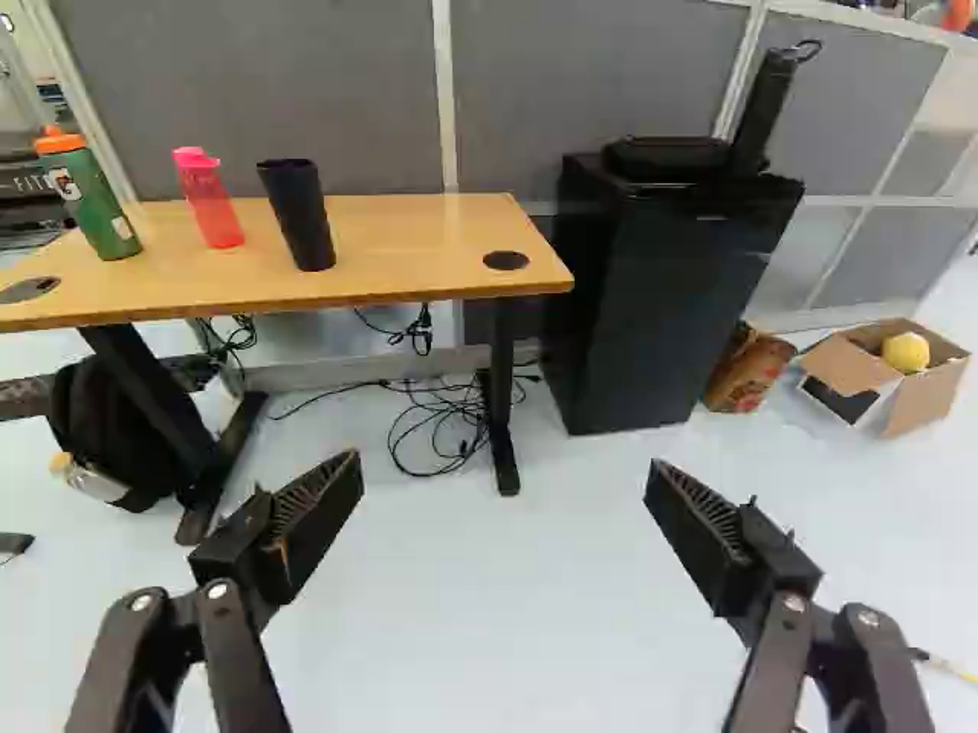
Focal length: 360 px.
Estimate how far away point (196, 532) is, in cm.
99.3
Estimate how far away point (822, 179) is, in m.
1.359
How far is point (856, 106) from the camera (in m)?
1.197
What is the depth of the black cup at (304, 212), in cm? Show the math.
Actual size: about 7.7 cm
Endpoints: (277, 218), (323, 209)
Apparent size = sqrt((323 - 277)^2 + (218 - 209)^2) = 47 px
Depth = focal length * actual size / apparent size = 360 * 7.7 / 47 = 59.0 cm
